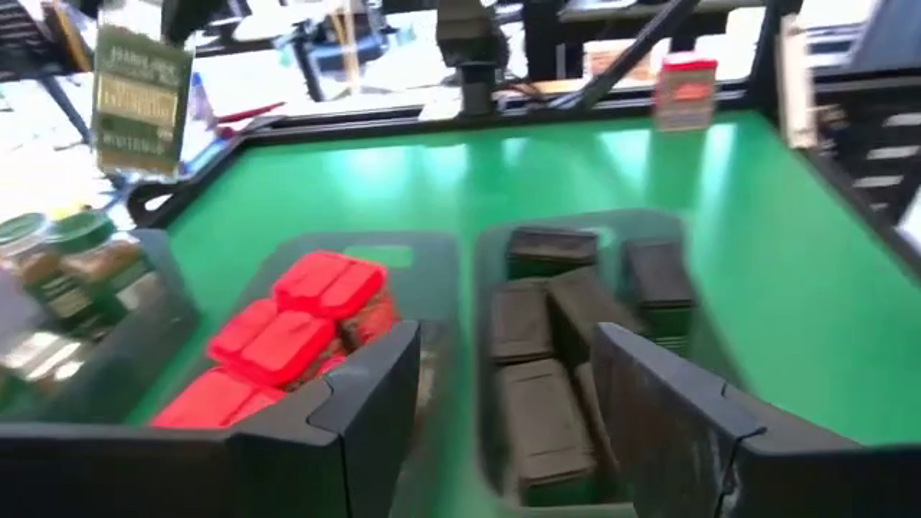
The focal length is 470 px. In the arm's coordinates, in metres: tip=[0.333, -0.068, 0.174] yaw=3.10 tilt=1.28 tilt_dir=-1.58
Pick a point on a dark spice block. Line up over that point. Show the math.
Dark spice block: pixel (520, 337)
Going straight down, the gripper lands: below the picture
Gap right in the picture ≈ 0.007 m
Gap up in the picture ≈ 0.089 m
Picture right, in the arm's axes = (cos(yaw), sin(yaw)) = (cos(3.10), sin(3.10)) = (-0.999, 0.042)
Picture up, in the arm's axes = (-sin(yaw), cos(yaw)) = (-0.042, -0.999)
Move = gap right × picture right + gap up × picture up = 0.007 × (-0.999, 0.042) + 0.089 × (-0.042, -0.999) = (-0.011, -0.089) m
New position = tip + move = (0.333, -0.068) + (-0.011, -0.089) = (0.322, -0.157) m
Length of the move = √((-0.011)² + (-0.089)²) = 0.090 m
Lined up before moving (within 0.02 m)? 0.090 ≥ 0.02, so no
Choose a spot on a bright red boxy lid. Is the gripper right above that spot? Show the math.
Bright red boxy lid: pixel (289, 344)
Going straight down, the gripper lands: below the picture
Gap right in the picture ≈ -0.118 m
Gap up in the picture ≈ 0.102 m
Picture right, in the arm's axes = (cos(yaw), sin(yaw)) = (cos(3.10), sin(3.10)) = (-0.999, 0.042)
Picture up, in the arm's axes = (-sin(yaw), cos(yaw)) = (-0.042, -0.999)
Move = gap right × picture right + gap up × picture up = -0.118 × (-0.999, 0.042) + 0.102 × (-0.042, -0.999) = (0.114, -0.107) m
New position = tip + move = (0.333, -0.068) + (0.114, -0.107) = (0.447, -0.175) m
Length of the move = √(0.114² + (-0.107)²) = 0.156 m
Lined up (within 0.02 m)? 0.156 ≥ 0.02, so no
